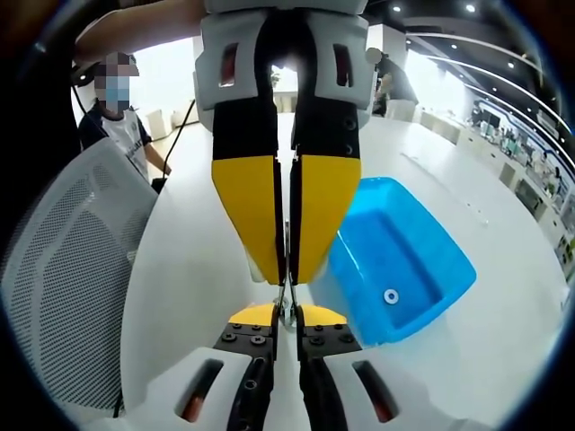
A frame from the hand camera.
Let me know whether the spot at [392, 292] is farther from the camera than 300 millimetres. No
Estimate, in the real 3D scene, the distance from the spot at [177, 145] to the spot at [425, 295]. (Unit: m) 3.359 metres
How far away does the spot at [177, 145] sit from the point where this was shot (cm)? 255.3 centimetres, roughly.
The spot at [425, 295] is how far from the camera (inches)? I'd say 5.8 inches.
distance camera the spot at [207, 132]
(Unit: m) I'd estimate 0.565 metres.
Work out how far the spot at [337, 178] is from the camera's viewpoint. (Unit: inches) The camera is 2.4 inches from the spot at [337, 178].
